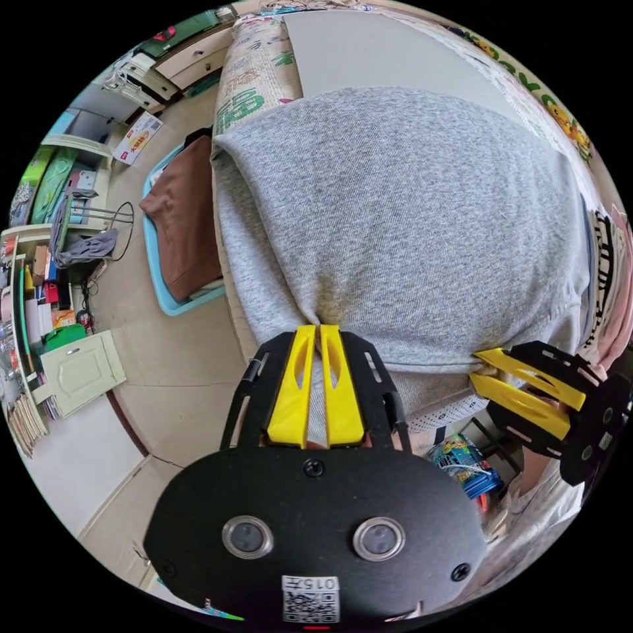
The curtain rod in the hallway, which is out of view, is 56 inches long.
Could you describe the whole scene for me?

A fisheye view shows a black gripper with yellow fingers at the edge of a gray garment spread out on a raised surface, with a second similar gripper on the right. To the left, a light blue container on the floor holds brown fabric. Beyond it are cluttered shelves, an open cabinet door and some drawers.

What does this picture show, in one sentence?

Two black grippers with yellow fingers are at the edge of a gray piece of clothing laid out in a cluttered room.

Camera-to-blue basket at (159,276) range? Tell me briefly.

Roughly 426 mm from the viewpoint.

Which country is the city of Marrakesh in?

Morocco

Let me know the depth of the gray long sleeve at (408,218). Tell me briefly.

Its depth is about 133 mm.

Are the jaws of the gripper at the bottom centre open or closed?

Nearly closed

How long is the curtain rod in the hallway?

The curtain rod in the hallway is 56 inches long.

